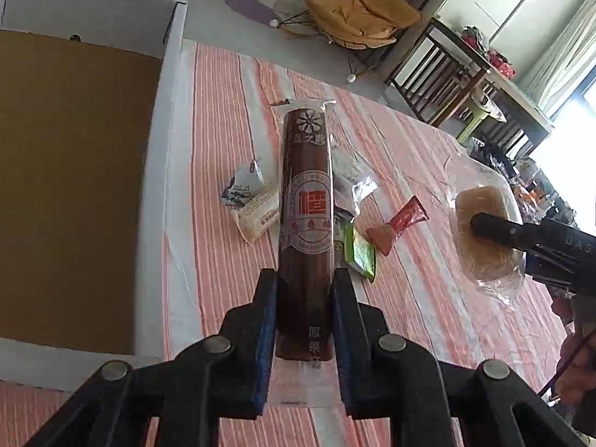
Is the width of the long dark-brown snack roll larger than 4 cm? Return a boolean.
false
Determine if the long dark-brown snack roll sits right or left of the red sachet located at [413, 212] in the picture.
left
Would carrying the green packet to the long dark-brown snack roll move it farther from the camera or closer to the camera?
closer
